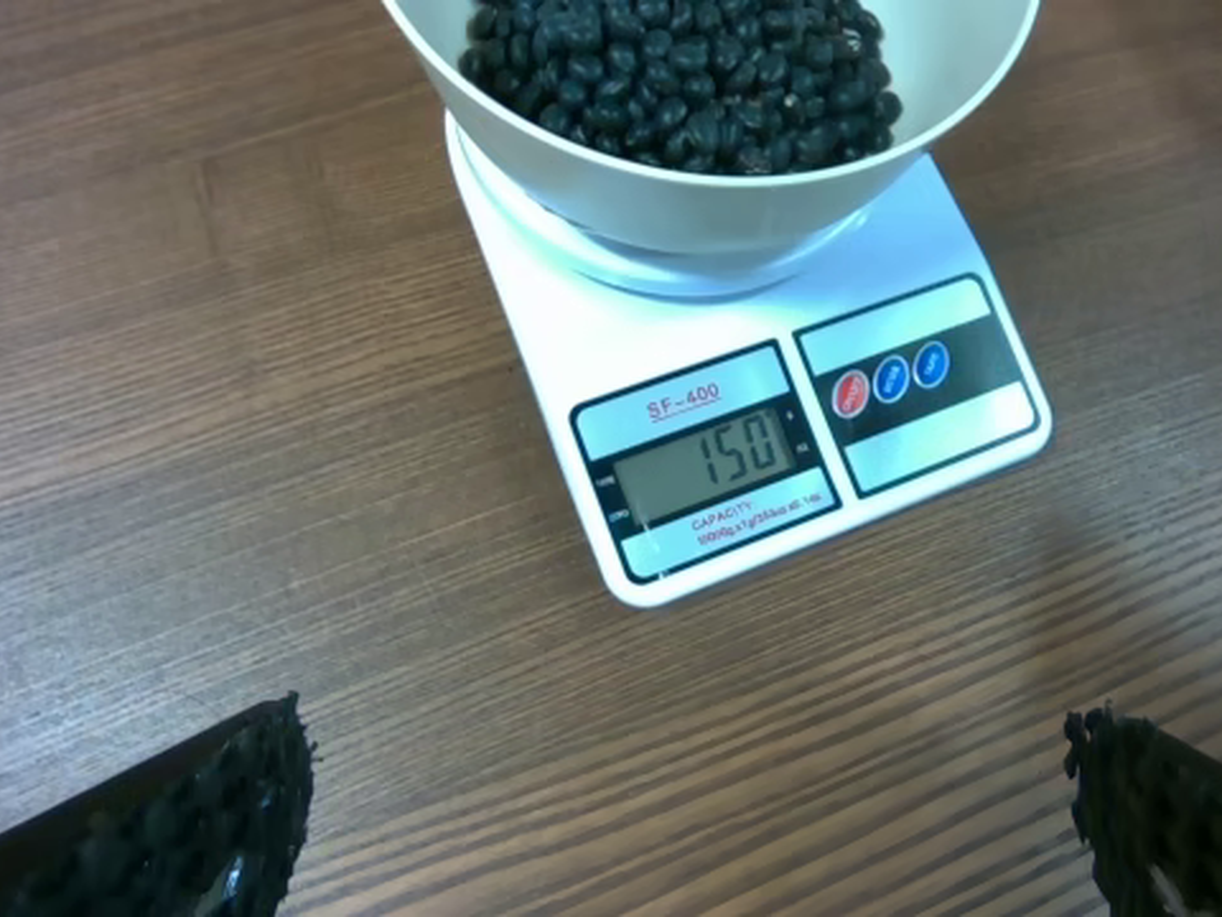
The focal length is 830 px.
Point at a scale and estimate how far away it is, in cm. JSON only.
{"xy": [787, 390], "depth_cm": 25.2}
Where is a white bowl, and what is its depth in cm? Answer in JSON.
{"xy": [668, 212], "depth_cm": 18.7}
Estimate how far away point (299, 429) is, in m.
0.252
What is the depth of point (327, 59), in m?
0.289
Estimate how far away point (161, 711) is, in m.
0.227
